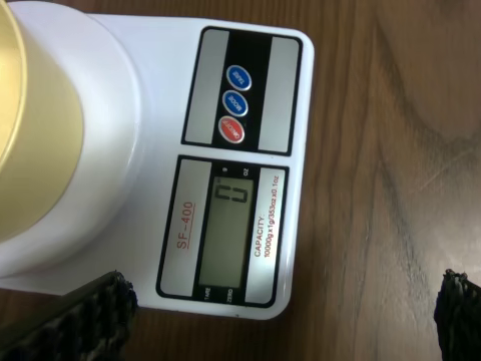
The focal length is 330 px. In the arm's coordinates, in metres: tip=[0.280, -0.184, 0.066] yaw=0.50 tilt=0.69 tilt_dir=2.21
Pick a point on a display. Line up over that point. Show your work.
Display: pixel (232, 190)
Spot straight below the gripper: (301, 279)
Offset right in the image ≈ -0.033 m
Offset up in the image ≈ 0.043 m
Image right, in the arm's axes = (cos(yaw), sin(yaw)) = (cos(0.50), sin(0.50)) = (0.878, 0.479)
Image up, in the arm's axes = (-sin(yaw), cos(yaw)) = (-0.479, 0.878)
Move = offset right · image right + offset up · image up = -0.033 · (0.878, 0.479) + 0.043 · (-0.479, 0.878) = (-0.050, 0.022) m
Goal = tip + move = (0.280, -0.184) + (-0.050, 0.022) = (0.230, -0.162) m
Distance to move = √((-0.050)² + 0.022²) = 0.055 m
Lined up before the move (within 0.02 m)? 0.055 ≥ 0.02, so no
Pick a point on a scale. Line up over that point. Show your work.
Scale: pixel (192, 85)
Spot straight below the gripper: (301, 279)
Offset right in the image ≈ -0.057 m
Offset up in the image ≈ 0.098 m
Image right, in the arm's axes = (cos(yaw), sin(yaw)) = (cos(0.50), sin(0.50)) = (0.878, 0.479)
Image up, in the arm's axes = (-sin(yaw), cos(yaw)) = (-0.479, 0.878)
Move = offset right · image right + offset up · image up = -0.057 · (0.878, 0.479) + 0.098 · (-0.479, 0.878) = (-0.097, 0.059) m
Goal = tip + move = (0.280, -0.184) + (-0.097, 0.059) = (0.183, -0.125) m
Distance to move = √((-0.097)² + 0.059²) = 0.114 m
Lined up before the move (within 0.02 m)? 0.114 ≥ 0.02, so no
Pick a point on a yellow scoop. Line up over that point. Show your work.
Yellow scoop: pixel (23, 115)
Spot straight below the gripper: (301, 279)
Offset right in the image ≈ -0.086 m
Offset up in the image ≈ 0.055 m
Image right, in the arm's axes = (cos(yaw), sin(yaw)) = (cos(0.50), sin(0.50)) = (0.878, 0.479)
Image up, in the arm's axes = (-sin(yaw), cos(yaw)) = (-0.479, 0.878)
Move = offset right · image right + offset up · image up = -0.086 · (0.878, 0.479) + 0.055 · (-0.479, 0.878) = (-0.102, 0.007) m
Goal = tip + move = (0.280, -0.184) + (-0.102, 0.007) = (0.178, -0.177) m
Distance to move = √((-0.102)² + 0.007²) = 0.102 m
Lined up before the move (within 0.02 m)? 0.102 ≥ 0.02, so no
